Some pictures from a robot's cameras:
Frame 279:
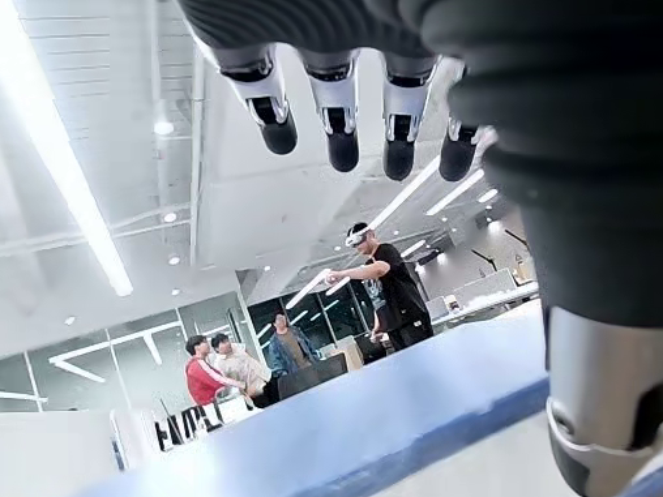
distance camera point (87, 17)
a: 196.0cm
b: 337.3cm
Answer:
a
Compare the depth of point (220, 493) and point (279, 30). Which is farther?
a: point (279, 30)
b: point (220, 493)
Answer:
b
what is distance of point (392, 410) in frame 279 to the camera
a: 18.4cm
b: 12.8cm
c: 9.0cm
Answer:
b
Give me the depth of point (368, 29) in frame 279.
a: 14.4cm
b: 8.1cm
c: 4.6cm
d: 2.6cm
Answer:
b
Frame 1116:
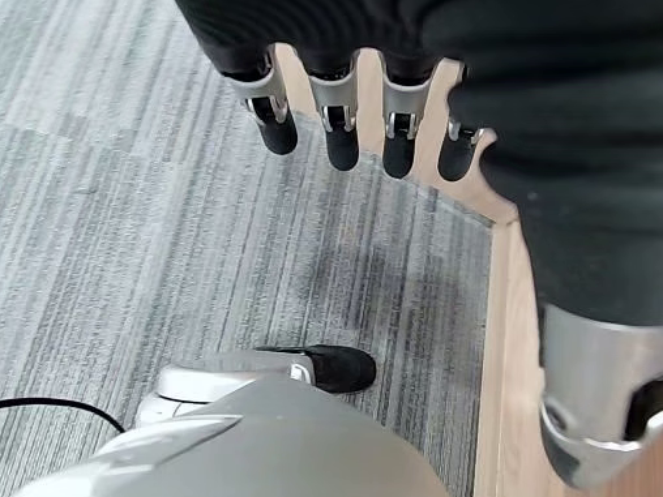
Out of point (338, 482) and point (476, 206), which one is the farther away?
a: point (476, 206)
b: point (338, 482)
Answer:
a
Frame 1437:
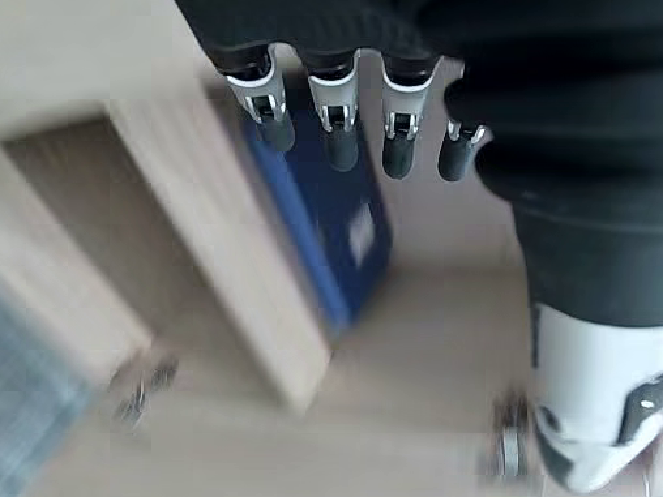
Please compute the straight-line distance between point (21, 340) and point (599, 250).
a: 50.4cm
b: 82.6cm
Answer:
b
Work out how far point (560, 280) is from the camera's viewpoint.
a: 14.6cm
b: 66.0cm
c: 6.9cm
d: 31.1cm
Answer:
c
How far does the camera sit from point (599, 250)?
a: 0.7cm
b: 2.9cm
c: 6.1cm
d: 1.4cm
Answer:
c
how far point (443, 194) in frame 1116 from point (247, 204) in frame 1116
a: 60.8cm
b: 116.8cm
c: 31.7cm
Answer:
c
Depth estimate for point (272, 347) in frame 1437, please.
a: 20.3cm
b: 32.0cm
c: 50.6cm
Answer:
c
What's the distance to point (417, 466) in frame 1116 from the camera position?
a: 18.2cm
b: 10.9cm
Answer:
a
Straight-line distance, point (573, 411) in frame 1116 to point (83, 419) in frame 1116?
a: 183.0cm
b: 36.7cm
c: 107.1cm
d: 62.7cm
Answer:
d
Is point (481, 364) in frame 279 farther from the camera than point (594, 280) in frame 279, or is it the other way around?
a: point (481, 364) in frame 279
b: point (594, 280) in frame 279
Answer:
a
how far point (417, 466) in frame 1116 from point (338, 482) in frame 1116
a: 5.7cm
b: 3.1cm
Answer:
a
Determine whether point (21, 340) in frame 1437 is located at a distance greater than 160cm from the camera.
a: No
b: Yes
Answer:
a
